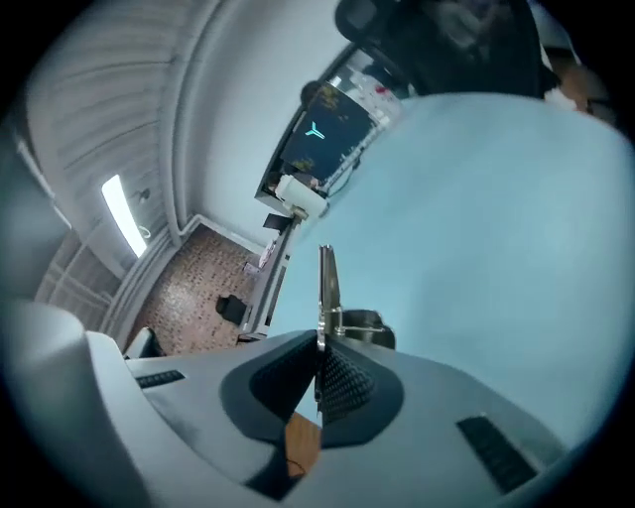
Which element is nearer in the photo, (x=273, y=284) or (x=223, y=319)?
(x=273, y=284)

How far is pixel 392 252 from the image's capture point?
0.679 ft

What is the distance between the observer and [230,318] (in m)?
1.912

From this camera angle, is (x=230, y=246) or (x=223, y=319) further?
(x=230, y=246)

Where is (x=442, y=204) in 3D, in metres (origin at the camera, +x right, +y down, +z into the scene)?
(0.165, -0.064, 0.161)

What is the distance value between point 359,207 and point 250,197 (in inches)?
87.82

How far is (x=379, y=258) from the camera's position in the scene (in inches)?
8.86

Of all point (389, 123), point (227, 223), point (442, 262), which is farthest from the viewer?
point (227, 223)

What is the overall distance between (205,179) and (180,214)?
2.348 feet

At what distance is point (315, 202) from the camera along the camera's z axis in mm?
508

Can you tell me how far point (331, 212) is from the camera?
19.93 inches

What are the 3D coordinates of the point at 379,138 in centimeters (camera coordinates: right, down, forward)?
(21.7, -40.5, 43.2)

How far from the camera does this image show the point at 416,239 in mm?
179

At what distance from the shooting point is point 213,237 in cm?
254.9

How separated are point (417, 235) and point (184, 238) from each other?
319.7 cm

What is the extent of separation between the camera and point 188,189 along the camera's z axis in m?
1.965

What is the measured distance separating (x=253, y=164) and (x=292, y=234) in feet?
4.198

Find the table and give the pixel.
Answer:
(476, 247)
